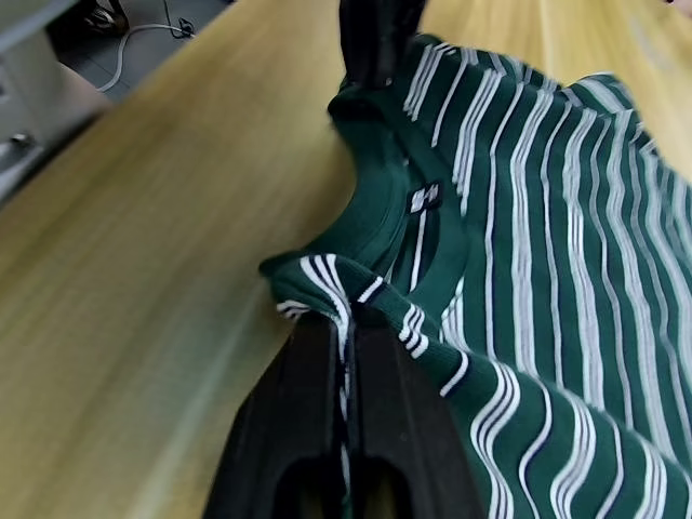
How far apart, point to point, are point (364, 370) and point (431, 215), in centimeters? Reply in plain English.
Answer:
The vector from point (364, 370) to point (431, 215) has a length of 10.5 cm.
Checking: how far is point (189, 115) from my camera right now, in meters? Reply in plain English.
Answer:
The camera is separated from point (189, 115) by 0.163 m.
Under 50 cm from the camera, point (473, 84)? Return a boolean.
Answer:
True
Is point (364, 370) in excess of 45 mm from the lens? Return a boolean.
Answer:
True
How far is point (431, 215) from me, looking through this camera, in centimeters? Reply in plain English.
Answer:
The depth of point (431, 215) is 15.3 cm.
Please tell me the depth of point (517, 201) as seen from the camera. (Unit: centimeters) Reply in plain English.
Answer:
The estimated depth of point (517, 201) from the camera is 17.6 cm.
